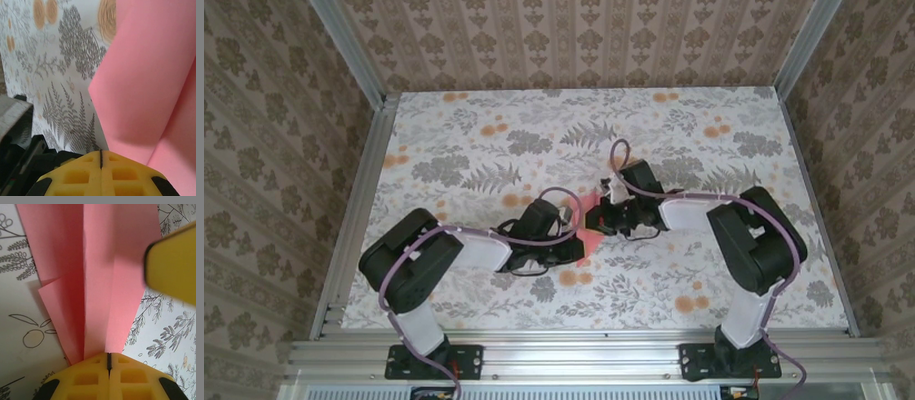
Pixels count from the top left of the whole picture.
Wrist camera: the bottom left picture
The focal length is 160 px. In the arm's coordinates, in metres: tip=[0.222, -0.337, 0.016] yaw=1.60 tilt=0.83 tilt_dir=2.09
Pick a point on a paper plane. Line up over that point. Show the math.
Paper plane: at (96, 277)
Going straight down, the gripper lands at: (104, 358)
Error right in the image ≈ -0.008 m
Error up in the image ≈ 0.048 m
Image right, in the arm's axes = (cos(yaw), sin(yaw)) = (cos(1.60), sin(1.60)) = (-0.029, 1.000)
Image up, in the arm's axes = (-sin(yaw), cos(yaw)) = (-1.000, -0.029)
Move = error right × image right + error up × image up = -0.008 × (-0.029, 1.000) + 0.048 × (-1.000, -0.029) = (-0.048, -0.009) m
New position = tip + move = (0.222, -0.337) + (-0.048, -0.009) = (0.174, -0.346) m
Distance to move = √((-0.048)² + (-0.009)²) = 0.049 m
Lined up before moving (within 0.02 m)? 0.049 ≥ 0.02, so no
